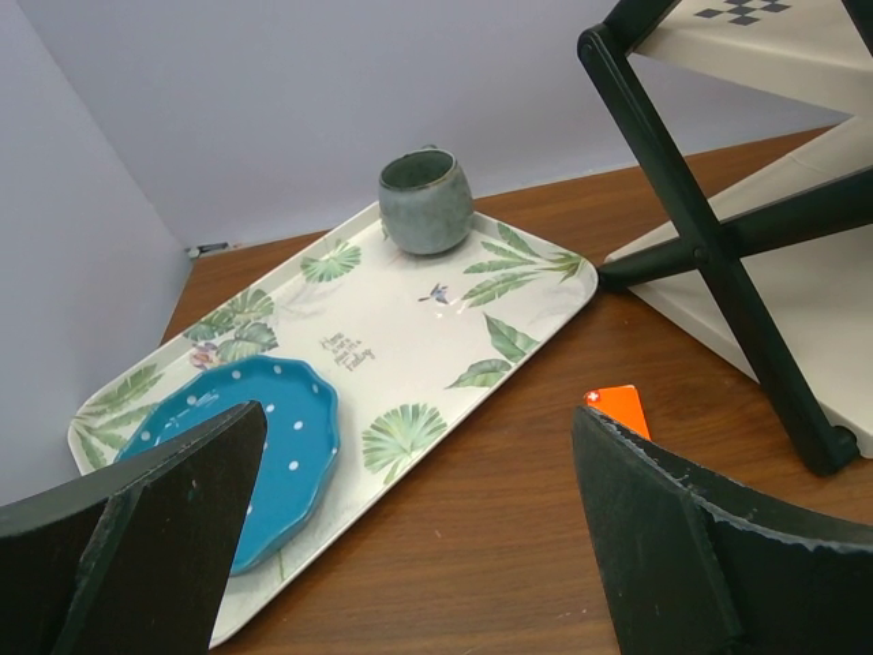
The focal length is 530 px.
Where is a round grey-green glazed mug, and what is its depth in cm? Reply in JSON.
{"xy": [426, 198], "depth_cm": 50.6}
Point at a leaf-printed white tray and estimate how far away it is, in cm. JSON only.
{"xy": [413, 337], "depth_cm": 48.8}
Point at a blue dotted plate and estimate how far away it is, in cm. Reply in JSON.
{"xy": [298, 401], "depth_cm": 44.5}
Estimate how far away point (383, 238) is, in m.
0.61
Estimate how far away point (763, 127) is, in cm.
61.6
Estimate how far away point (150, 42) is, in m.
0.54
